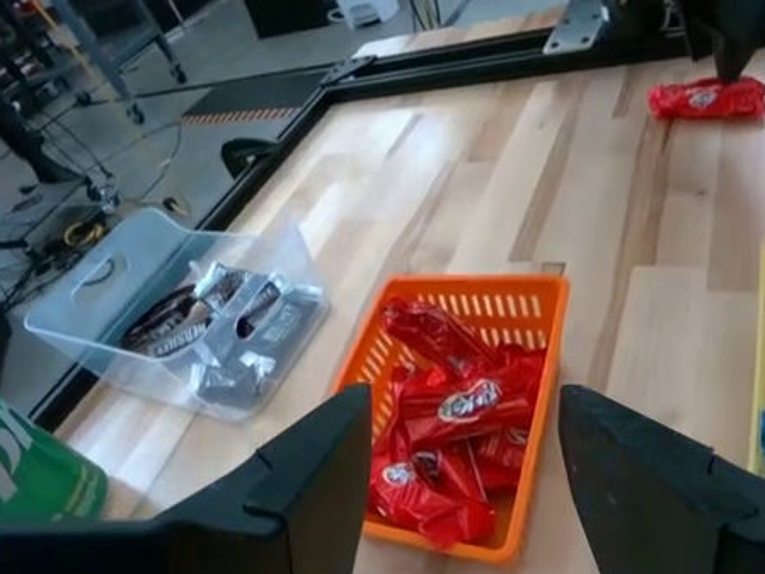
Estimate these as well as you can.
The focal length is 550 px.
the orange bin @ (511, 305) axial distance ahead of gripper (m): 0.199
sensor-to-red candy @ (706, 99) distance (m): 0.427
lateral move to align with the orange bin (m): 0.043 to the right
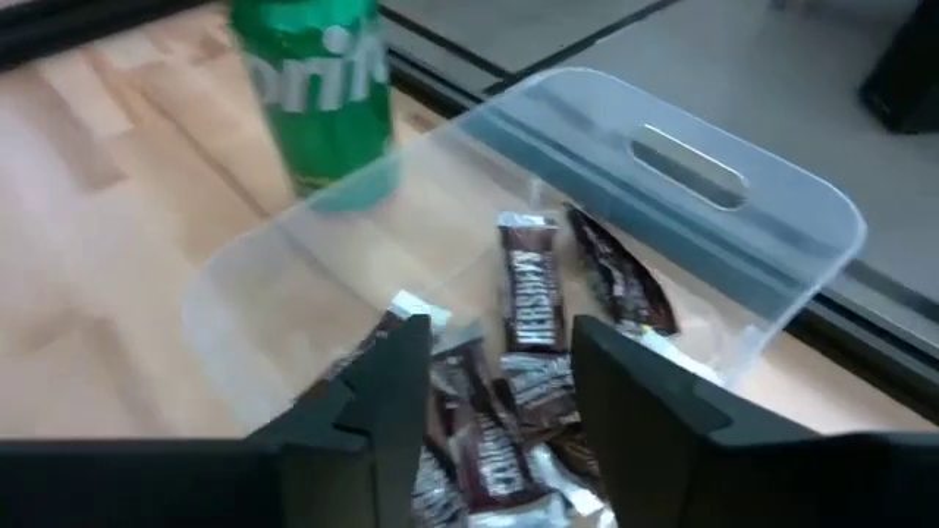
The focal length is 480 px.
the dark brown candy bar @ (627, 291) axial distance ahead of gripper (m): 0.103
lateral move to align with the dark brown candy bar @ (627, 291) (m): 0.062 to the right
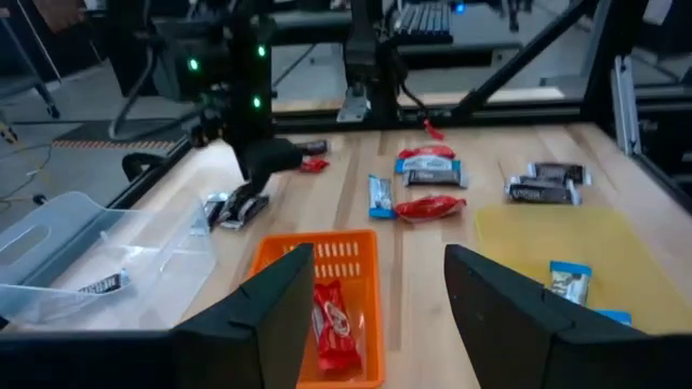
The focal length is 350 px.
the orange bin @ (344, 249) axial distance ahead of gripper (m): 0.212
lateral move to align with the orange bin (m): 0.016 to the left
